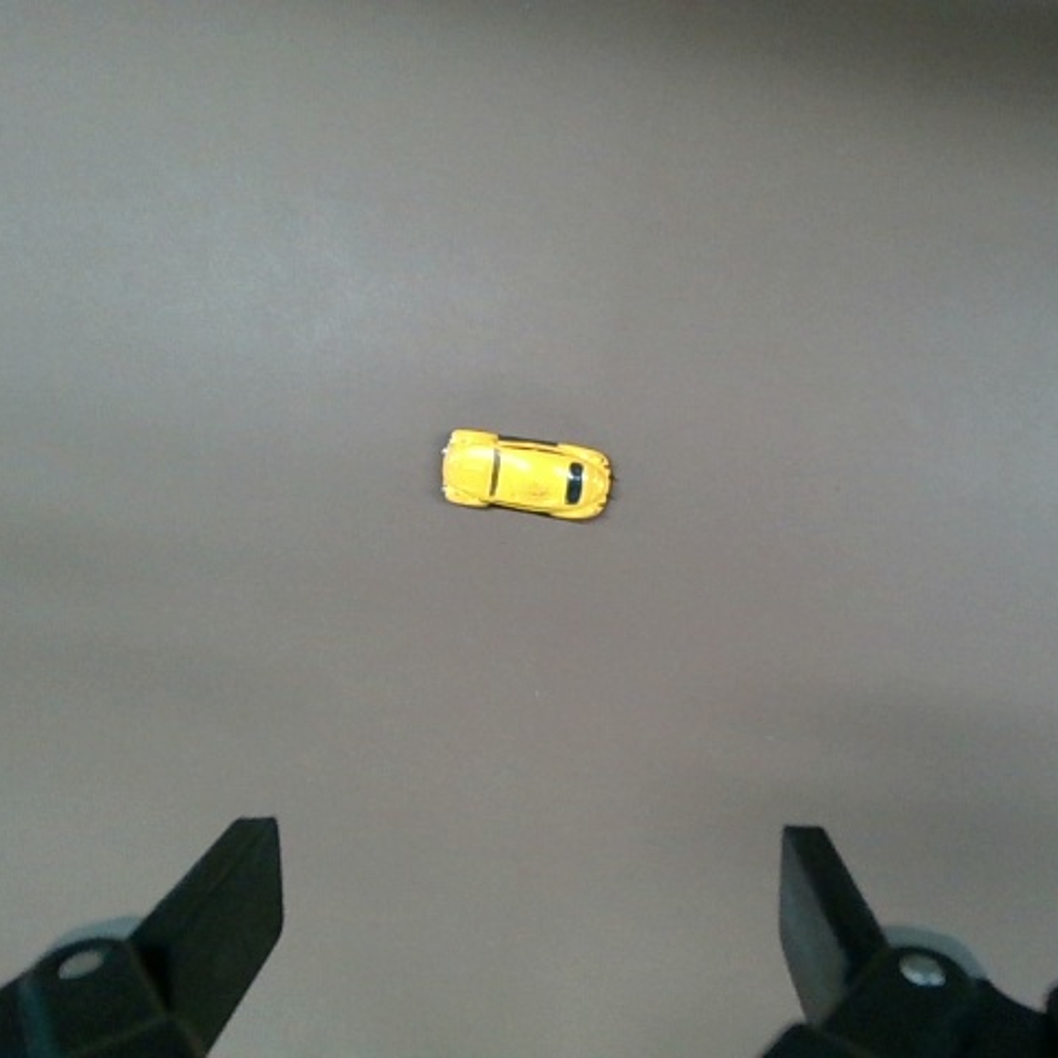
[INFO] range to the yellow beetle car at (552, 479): 528 mm.
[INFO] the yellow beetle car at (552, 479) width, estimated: 47 mm.
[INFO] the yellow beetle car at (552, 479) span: 105 mm.
